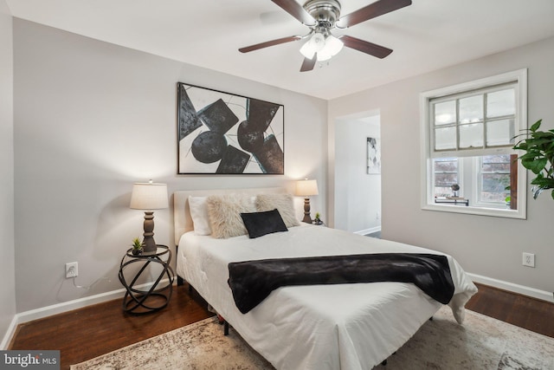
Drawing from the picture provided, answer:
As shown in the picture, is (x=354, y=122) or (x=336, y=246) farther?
(x=354, y=122)

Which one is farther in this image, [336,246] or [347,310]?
[336,246]

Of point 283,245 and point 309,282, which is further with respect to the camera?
point 283,245

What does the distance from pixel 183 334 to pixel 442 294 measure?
1920 mm

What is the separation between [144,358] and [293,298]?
1.19m

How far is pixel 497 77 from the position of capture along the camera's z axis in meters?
2.82

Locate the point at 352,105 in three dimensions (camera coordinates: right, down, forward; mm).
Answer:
(1234, -1297, 4234)

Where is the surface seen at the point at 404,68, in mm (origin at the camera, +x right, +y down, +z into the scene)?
(1594, -1448, 3246)

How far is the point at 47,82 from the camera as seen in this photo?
7.54 ft

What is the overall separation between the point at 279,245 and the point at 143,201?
131cm

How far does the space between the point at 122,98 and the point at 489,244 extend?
4.27m

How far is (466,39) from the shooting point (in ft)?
8.30

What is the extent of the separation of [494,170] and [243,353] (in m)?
3.59

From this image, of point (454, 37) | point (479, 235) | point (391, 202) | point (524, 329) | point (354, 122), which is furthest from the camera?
point (354, 122)

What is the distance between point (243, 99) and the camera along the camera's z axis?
348cm

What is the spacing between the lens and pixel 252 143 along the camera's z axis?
3.57 m

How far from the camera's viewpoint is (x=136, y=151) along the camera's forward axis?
274 centimetres

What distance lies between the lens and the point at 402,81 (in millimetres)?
3596

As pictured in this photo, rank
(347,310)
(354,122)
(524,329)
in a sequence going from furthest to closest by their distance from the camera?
(354,122), (524,329), (347,310)

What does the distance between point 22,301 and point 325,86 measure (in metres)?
4.13

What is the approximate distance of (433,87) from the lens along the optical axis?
3309mm

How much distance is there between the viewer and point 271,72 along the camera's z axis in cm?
331

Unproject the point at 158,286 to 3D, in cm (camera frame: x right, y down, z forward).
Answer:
(-131, 112, 288)
